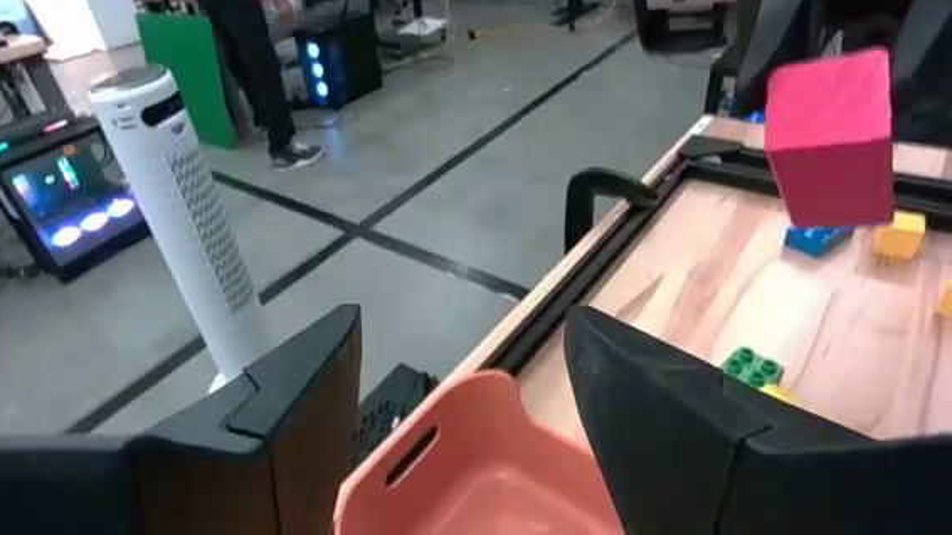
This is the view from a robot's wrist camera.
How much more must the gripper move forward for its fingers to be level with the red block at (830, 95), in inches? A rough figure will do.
3 inches from the fingertips.

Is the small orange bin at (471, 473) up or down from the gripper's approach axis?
Go down.

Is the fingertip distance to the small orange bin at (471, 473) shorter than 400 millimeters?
Yes.

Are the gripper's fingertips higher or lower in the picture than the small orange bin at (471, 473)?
The gripper's fingertips are higher in the picture.

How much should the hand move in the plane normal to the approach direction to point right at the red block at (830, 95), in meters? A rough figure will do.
Shift 0.11 meters to the right and 0.04 meters up.

